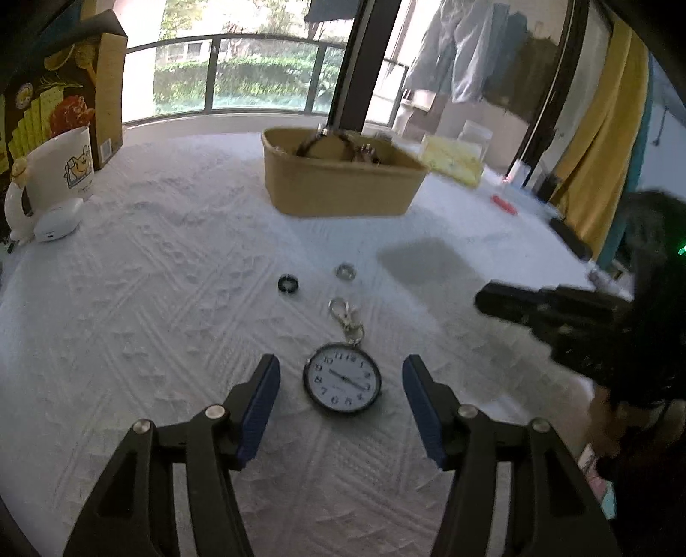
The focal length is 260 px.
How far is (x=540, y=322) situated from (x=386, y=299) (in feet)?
0.34

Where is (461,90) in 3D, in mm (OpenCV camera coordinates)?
(620, -1025, 924)

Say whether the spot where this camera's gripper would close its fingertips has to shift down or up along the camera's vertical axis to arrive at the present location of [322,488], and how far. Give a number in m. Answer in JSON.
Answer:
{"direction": "down", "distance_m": 0.050}

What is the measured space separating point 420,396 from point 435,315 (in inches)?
3.84

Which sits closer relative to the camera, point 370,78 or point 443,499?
point 443,499

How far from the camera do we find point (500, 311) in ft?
0.48

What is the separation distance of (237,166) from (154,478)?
31.6cm

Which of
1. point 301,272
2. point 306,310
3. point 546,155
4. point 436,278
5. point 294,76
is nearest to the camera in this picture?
point 306,310

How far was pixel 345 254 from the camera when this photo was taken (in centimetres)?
20.1

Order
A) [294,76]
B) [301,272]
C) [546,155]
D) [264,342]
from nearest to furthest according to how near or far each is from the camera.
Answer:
[264,342], [301,272], [546,155], [294,76]

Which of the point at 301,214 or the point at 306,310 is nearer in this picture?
the point at 306,310

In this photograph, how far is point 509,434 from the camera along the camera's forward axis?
64 millimetres

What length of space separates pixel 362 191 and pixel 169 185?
20.4 centimetres

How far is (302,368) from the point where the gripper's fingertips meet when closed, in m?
0.02

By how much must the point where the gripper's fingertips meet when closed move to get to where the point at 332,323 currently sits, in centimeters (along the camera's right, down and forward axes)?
(-0.3, -1.7, 2.5)

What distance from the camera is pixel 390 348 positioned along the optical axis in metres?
0.15

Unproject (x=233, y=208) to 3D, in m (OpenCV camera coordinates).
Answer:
(-0.093, -0.075, 0.212)

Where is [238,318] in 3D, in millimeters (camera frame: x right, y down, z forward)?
(-57, 14, 142)

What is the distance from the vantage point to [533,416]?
0.13m

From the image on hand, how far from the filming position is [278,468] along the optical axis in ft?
0.31

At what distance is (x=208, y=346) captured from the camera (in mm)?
125

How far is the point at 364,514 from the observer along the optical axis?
0.09m

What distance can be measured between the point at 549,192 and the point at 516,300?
538mm

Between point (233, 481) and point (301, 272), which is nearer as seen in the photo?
point (233, 481)

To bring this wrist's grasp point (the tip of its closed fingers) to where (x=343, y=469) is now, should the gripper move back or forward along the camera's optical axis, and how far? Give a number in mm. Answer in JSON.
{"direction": "back", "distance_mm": 31}

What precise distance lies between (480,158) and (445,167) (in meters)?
0.08

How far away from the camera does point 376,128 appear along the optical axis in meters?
1.87
